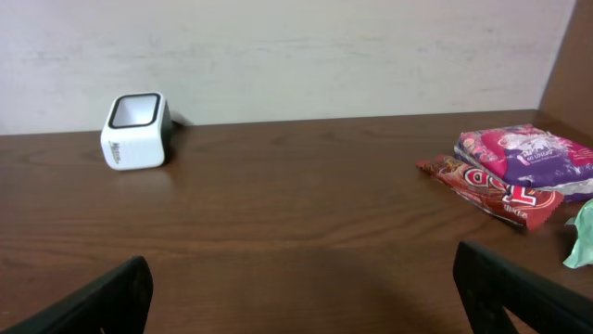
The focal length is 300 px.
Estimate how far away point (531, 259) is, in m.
0.30
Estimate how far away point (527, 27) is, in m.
0.55
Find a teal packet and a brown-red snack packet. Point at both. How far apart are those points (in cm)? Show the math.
Teal packet: pixel (581, 222), depth ~ 28.7 cm
Brown-red snack packet: pixel (523, 205), depth ~ 30.9 cm
Gap across the image ~ 4.0 cm
Depth gap = 30.9 - 28.7 = 2.2 cm
Distance = sqrt(gap across the image**2 + depth gap**2) = sqrt(4.0**2 + 2.2**2) = 4.6 cm
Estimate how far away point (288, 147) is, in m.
0.52
